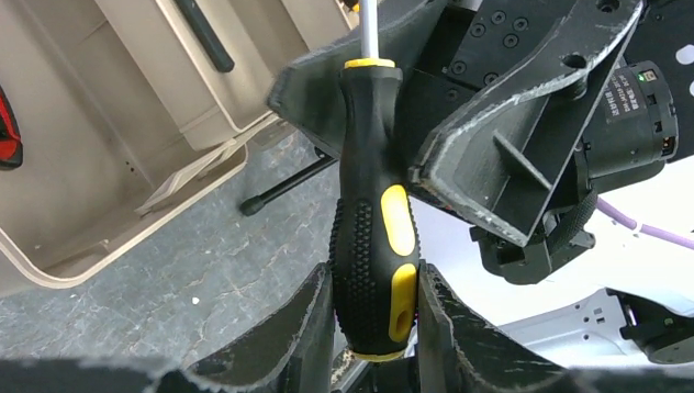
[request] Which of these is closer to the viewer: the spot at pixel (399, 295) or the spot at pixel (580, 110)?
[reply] spot at pixel (399, 295)
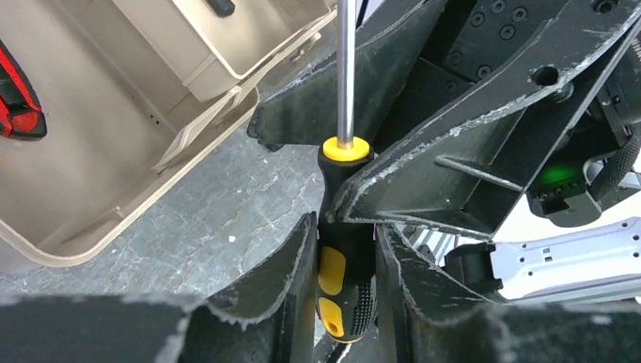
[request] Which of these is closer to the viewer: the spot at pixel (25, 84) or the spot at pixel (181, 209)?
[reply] spot at pixel (25, 84)
